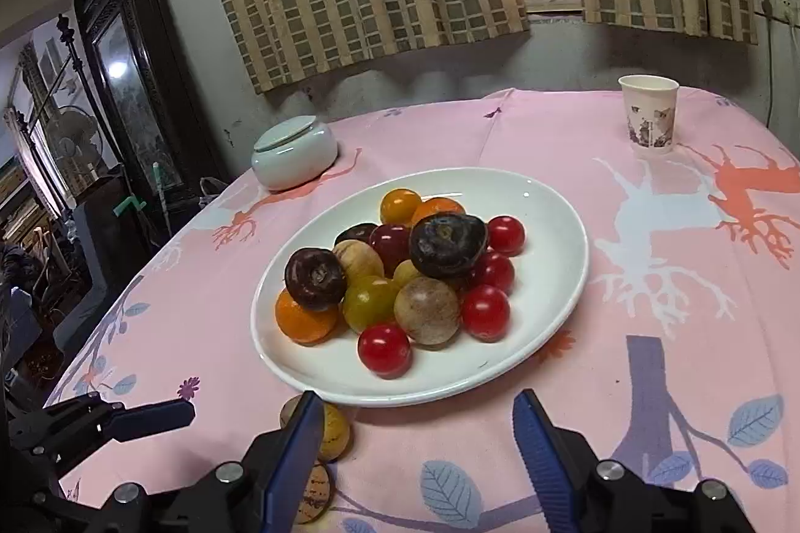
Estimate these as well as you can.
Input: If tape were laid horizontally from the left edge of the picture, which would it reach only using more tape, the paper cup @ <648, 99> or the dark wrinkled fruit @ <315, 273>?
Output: the paper cup
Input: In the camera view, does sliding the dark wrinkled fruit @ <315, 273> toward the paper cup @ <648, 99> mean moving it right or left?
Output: right
